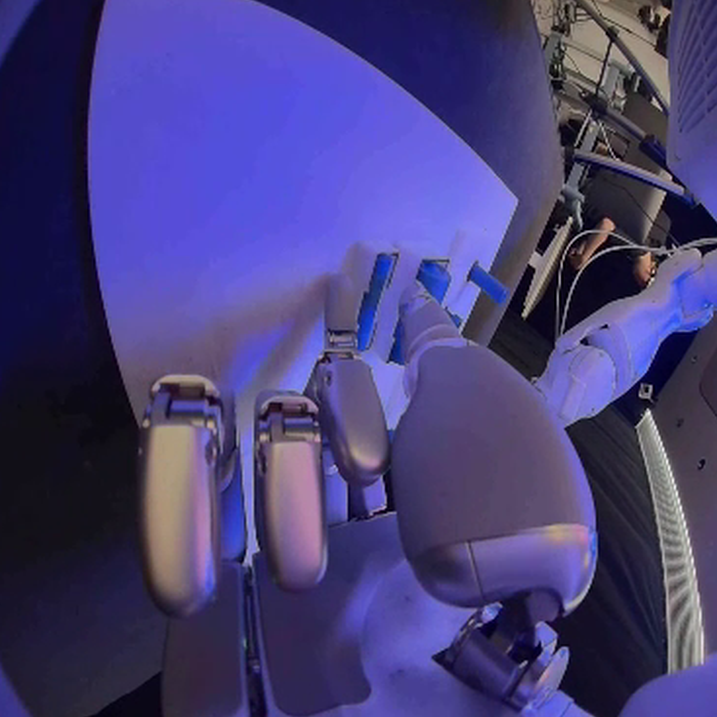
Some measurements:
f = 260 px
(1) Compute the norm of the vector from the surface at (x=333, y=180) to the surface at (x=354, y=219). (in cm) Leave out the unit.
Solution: 2.2
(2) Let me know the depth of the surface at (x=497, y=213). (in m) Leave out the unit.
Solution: 0.248
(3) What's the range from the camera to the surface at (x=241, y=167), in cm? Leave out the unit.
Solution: 7.4
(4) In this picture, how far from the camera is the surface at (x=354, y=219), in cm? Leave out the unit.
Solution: 12.1
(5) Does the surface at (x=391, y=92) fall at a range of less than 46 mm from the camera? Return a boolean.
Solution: false
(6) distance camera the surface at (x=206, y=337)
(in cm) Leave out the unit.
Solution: 9.5
